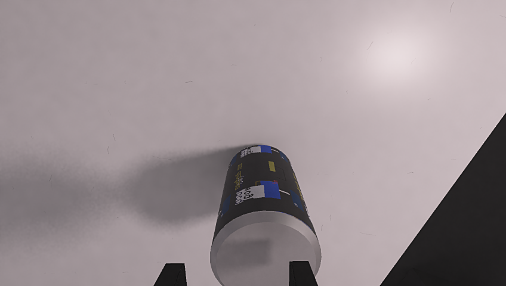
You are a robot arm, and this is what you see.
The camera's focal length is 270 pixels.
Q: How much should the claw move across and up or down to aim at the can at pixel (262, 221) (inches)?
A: 0.5 inches right / 0.7 inches up
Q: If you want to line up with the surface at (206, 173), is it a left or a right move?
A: Left
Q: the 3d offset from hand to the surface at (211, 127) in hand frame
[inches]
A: 1.3 inches left / 1.7 inches up / 5.5 inches forward
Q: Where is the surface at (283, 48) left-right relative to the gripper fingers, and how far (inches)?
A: 1.3 inches right
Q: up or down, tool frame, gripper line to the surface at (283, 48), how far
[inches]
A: 4.5 inches up
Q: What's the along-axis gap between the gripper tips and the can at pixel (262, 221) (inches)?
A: 0.8 inches
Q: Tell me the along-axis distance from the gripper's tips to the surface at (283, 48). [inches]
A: 5.4 inches
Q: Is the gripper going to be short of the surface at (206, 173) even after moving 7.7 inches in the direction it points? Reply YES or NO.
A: NO
